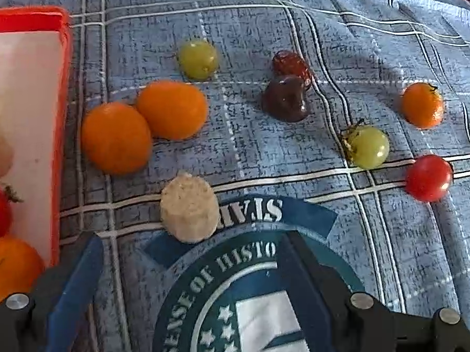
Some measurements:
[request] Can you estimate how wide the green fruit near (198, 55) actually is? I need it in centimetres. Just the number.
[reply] 2.4
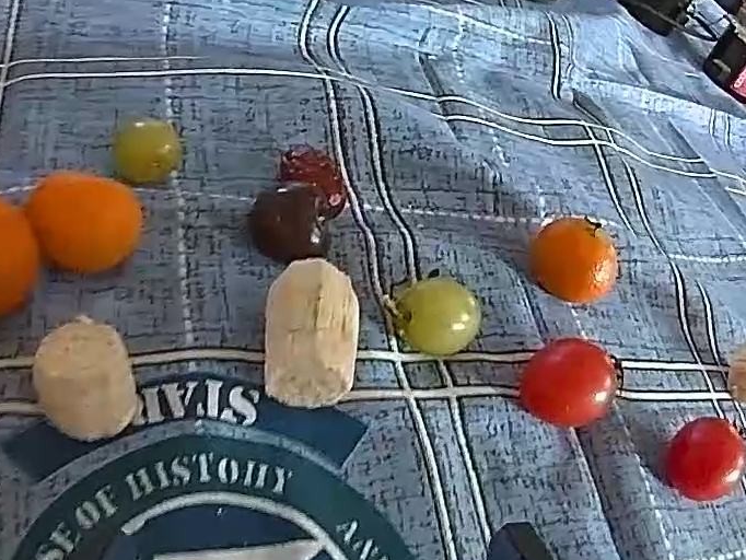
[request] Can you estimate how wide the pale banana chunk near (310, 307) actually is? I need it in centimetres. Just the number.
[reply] 2.7
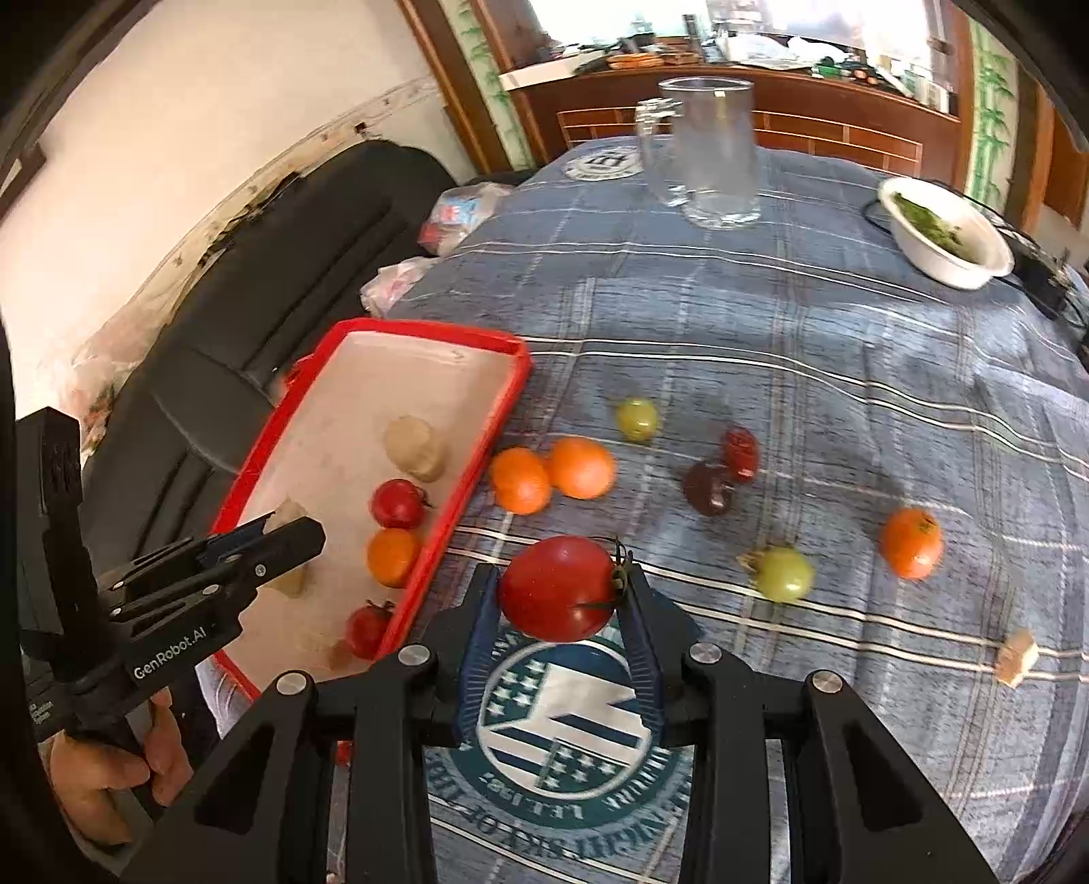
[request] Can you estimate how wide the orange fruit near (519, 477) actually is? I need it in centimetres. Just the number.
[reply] 3.0
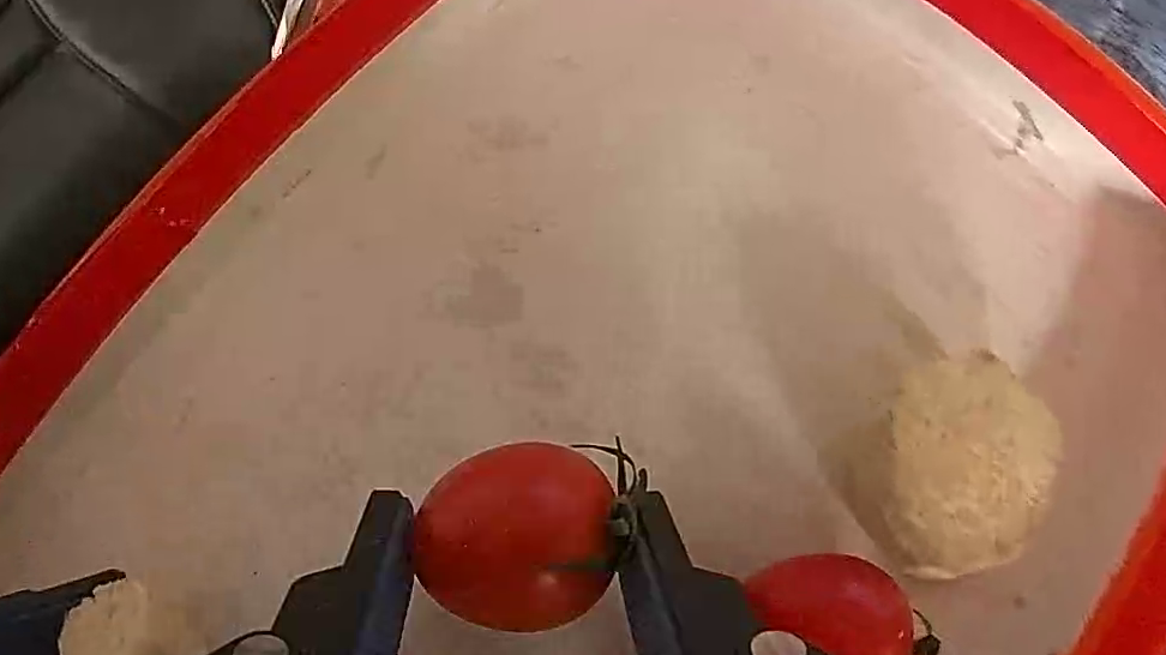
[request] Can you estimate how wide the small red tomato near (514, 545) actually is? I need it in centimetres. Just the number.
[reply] 3.1
